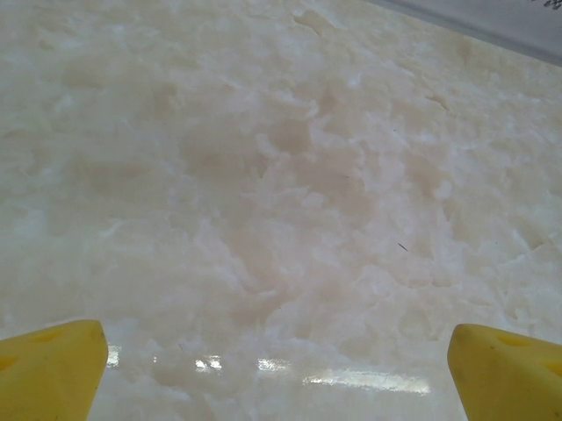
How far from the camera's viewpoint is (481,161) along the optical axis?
35.2 centimetres

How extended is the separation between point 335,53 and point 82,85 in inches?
9.26

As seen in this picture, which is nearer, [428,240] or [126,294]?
[126,294]

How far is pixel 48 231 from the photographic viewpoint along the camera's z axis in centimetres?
22.6

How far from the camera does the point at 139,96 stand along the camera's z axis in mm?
276

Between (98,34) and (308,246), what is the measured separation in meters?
0.247

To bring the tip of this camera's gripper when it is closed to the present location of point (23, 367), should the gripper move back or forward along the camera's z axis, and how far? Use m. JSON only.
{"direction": "back", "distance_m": 0.027}

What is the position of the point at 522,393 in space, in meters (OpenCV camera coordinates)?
(0.049, 0.036, 0.068)

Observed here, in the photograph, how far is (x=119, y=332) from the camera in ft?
0.714

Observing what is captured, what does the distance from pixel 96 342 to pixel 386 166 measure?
0.283 m

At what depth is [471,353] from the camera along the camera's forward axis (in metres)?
0.084

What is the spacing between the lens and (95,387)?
0.091 m

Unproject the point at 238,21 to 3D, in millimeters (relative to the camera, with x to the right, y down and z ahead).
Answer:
(-36, -185, 330)

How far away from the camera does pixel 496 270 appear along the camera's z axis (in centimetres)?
31.1

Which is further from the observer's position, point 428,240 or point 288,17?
point 288,17

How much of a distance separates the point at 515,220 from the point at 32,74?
44.2 cm

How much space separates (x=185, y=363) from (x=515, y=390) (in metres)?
0.196

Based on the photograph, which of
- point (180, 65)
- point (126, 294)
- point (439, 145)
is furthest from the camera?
point (439, 145)

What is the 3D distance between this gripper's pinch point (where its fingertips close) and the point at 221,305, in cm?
15.3

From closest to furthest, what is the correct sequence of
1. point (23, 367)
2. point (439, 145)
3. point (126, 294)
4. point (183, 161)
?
point (23, 367)
point (126, 294)
point (183, 161)
point (439, 145)

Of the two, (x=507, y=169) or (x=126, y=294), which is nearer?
(x=126, y=294)

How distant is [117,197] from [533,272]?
0.370 m

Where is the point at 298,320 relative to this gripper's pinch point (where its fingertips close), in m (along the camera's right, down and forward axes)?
(0.016, 0.043, 0.156)

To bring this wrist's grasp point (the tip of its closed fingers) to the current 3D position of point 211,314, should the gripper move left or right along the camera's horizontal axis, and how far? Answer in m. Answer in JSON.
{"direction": "left", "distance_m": 0.045}

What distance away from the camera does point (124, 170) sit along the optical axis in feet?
0.829

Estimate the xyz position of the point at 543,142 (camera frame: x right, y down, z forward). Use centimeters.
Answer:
(30.4, -8.1, 38.8)

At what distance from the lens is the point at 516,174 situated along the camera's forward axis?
359 mm
